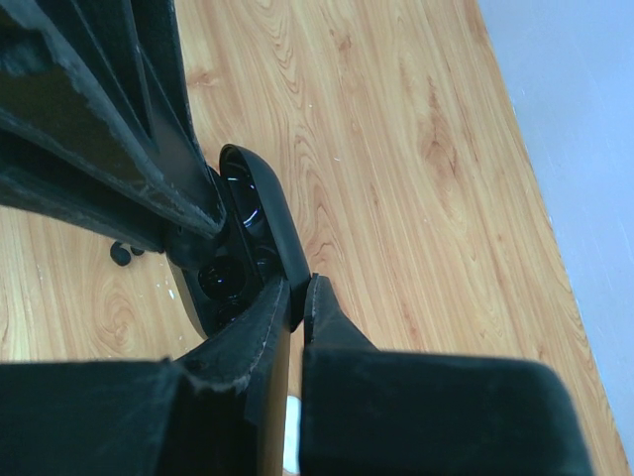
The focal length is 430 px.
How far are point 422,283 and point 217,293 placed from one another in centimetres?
37.0

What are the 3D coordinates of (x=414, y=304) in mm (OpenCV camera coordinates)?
(106, 73, 466)

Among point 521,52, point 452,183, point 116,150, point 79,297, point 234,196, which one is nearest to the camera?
point 116,150

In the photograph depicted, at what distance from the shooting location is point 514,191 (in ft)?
1.839

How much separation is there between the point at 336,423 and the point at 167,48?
10.4cm

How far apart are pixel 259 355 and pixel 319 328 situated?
19 mm

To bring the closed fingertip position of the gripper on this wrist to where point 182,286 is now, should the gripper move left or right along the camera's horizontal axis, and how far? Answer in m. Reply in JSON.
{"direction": "left", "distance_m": 0.037}

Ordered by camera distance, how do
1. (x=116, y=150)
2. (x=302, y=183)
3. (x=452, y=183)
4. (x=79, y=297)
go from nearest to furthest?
1. (x=116, y=150)
2. (x=79, y=297)
3. (x=302, y=183)
4. (x=452, y=183)

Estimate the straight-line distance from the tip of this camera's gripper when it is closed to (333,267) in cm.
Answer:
28.8

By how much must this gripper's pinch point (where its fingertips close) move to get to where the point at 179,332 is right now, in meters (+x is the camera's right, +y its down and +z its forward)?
(-0.111, 0.065, 0.216)

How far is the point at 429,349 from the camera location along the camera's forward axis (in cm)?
46.3

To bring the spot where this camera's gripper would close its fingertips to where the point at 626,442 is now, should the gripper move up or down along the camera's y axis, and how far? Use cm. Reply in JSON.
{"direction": "down", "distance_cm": 24.6}

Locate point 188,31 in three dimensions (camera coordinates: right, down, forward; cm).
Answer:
(-12.9, -20.7, 42.1)

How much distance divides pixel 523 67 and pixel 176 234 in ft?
1.921

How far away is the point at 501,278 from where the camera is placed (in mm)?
524

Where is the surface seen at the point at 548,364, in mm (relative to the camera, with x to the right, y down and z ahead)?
(287, 157, 528)

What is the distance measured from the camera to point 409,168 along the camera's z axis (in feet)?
1.637

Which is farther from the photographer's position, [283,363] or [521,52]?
[521,52]

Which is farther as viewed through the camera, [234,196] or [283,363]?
[234,196]

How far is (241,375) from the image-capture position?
65 mm

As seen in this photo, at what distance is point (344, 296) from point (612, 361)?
0.379 meters

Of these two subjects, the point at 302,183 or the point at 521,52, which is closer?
the point at 302,183

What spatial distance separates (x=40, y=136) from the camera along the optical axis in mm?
71

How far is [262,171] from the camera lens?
137 millimetres

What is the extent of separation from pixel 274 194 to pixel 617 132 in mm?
510

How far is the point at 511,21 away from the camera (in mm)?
568

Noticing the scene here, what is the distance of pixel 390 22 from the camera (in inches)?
20.91
